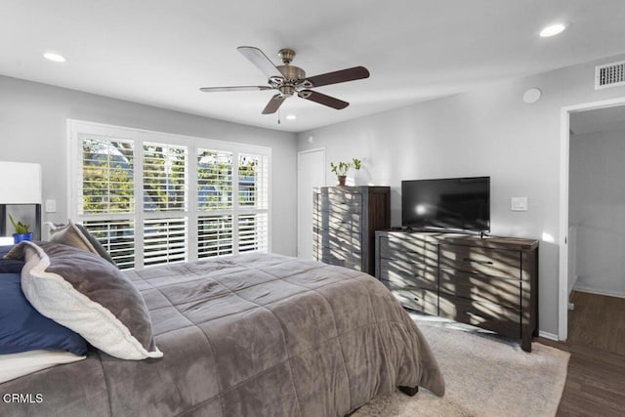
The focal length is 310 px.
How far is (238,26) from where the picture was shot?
217 cm

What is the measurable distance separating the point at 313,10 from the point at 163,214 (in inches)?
125

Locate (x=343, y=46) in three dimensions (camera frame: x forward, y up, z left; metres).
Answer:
(2.46, 1.30, -0.25)

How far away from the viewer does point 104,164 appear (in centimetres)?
360

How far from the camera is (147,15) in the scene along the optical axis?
6.66 ft

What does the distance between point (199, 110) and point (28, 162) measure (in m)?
1.94

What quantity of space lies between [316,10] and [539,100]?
2.43m

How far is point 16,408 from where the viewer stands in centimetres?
87

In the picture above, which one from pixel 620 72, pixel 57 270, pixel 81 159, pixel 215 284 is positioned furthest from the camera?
pixel 81 159

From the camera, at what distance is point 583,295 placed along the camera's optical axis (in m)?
4.24

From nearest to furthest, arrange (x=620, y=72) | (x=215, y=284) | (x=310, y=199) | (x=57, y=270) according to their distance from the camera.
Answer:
(x=57, y=270) < (x=215, y=284) < (x=620, y=72) < (x=310, y=199)

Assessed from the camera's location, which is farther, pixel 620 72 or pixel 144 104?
pixel 144 104

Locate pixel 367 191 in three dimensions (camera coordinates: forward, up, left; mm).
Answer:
(3926, 214, -710)

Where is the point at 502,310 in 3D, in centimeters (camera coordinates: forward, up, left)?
(280, -93, -175)

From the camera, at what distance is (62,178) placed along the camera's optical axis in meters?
3.34

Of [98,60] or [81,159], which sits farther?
[81,159]

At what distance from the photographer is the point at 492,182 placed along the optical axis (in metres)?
3.32

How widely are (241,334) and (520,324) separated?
8.50 feet

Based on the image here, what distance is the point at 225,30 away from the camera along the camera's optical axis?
2.22m

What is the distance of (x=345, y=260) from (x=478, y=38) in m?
2.86

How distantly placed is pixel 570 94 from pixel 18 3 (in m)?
4.33

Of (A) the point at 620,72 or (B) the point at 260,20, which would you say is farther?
(A) the point at 620,72

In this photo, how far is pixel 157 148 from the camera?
4.02 metres
